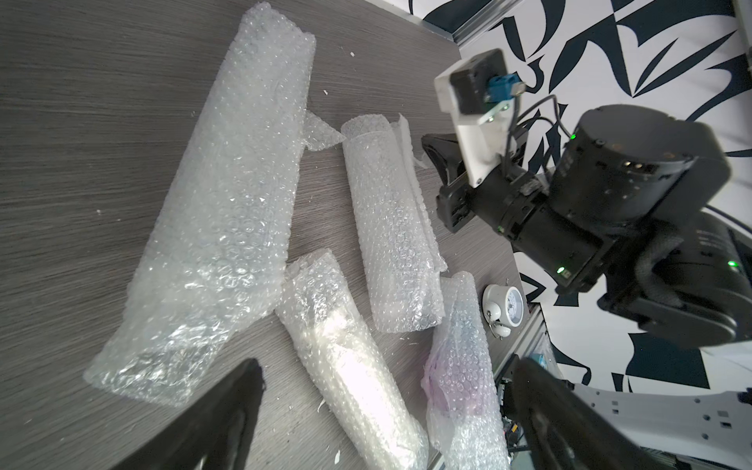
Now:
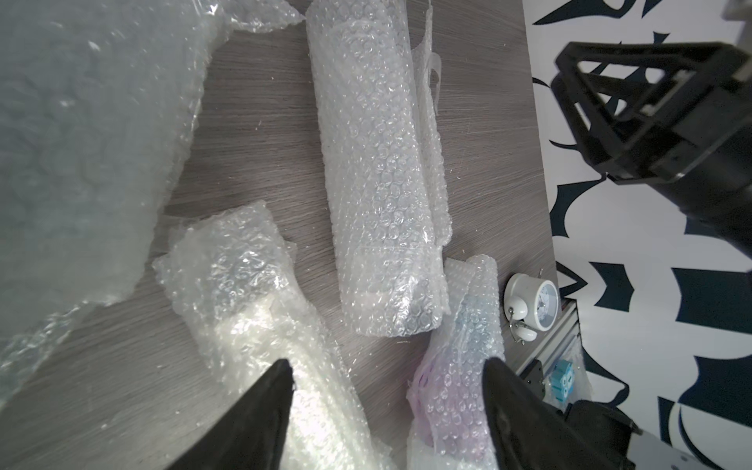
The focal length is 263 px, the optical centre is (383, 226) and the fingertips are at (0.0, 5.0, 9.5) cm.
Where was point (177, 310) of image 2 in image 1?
[286, 321]
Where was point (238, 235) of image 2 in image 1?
[323, 270]
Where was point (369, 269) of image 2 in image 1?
[394, 287]
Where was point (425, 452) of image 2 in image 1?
[442, 414]
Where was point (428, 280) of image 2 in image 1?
[432, 293]
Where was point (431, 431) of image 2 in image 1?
[445, 397]
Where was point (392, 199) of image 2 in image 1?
[407, 241]
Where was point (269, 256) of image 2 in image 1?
[339, 282]
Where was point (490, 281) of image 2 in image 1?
[470, 289]
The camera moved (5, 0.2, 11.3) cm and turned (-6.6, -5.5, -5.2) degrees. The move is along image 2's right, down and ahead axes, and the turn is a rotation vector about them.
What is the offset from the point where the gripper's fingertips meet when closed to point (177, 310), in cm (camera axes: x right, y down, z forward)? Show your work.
In image 1: (286, 321)
Lens distortion: small
Corrected for the turn = (286, 321) rotated by (6.6, 5.5, 5.2) degrees = (310, 278)
Shift in x = 310 − 177 = 133 px
Pixels from centre = 310 − 383 = -73 px
Depth = (focal length × move right − pixels from centre × move ahead) ÷ shift = (263 × 5 − (-73) × 11.3) ÷ 133 = (1315 − (-824.9)) ÷ 133 = 2139.9 ÷ 133 = 16.1 cm
Right of the camera ≈ -12.6 cm
Down from the camera ≈ 4.8 cm
From the fingertips = (right, down, depth) − fingertips = (-12.6, 4.8, 16.1) − (0.0, 5.0, 9.5) = (-12.6, -0.2, 6.6) cm
Would the fingertips close on that exact spot? no
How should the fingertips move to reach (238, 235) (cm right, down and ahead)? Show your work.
In image 1: (323, 270)
Lens distortion: small
Corrected for the turn = (323, 270) rotated by (6.6, 5.5, 5.2) degrees = (347, 235)
Shift in x = 347 − 238 = 109 px
Pixels from centre = 347 − 383 = -36 px
Depth = (focal length × move right − pixels from centre × move ahead) ÷ shift = (263 × 5 − (-36) × 11.3) ÷ 109 = (1315 − (-406.8)) ÷ 109 = 1721.8 ÷ 109 = 15.8 cm
Right of the camera = (x − centre x) × depth ÷ focal length = (238 − 383) × 15.8 ÷ 263 = -8.7 cm
Down from the camera = (y − centre y) × depth ÷ focal length = (235 − 226) × 15.8 ÷ 263 = 0.5 cm
From the fingertips = (right, down, depth) − fingertips = (-8.7, 0.5, 15.8) − (0.0, 5.0, 9.5) = (-8.7, -4.5, 6.3) cm
Would the fingertips close on that exact spot? no
